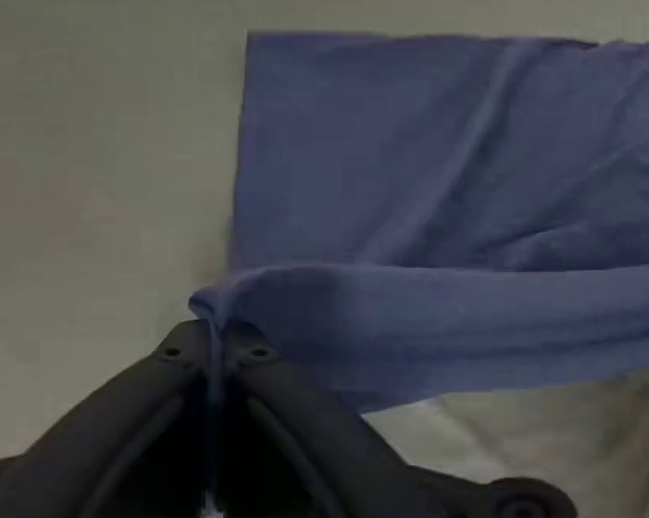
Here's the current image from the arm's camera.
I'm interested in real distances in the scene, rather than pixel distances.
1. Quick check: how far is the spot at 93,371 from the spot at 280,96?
0.253m
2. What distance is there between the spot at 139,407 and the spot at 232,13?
0.490m
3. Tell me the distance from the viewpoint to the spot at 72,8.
0.458m
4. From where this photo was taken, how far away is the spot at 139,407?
0.076m
